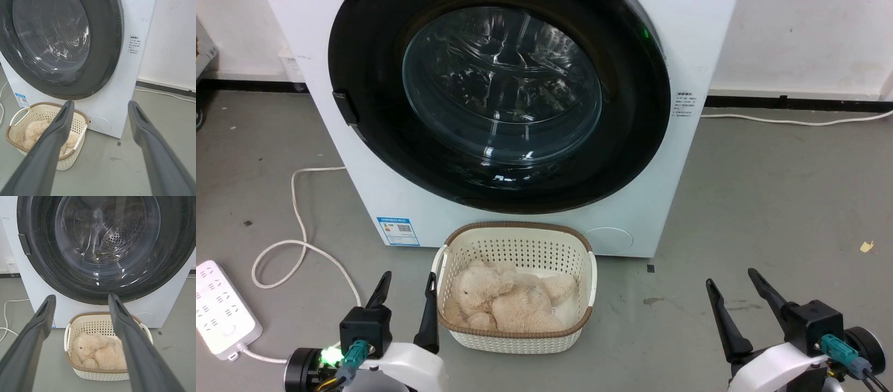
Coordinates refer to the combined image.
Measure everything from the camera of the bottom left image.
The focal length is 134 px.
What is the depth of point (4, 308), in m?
0.87
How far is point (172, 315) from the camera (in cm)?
75.0
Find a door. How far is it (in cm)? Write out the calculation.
Location: (43, 258)
Endpoints: (24, 250), (194, 250)
Size in the image = 194 − 24 = 170 px
Actual size ≈ 48.6 cm
Depth = focal length × actual size / size in the image = 134 × 48.6 / 170 = 38.3 cm
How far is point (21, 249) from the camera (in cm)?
42.4
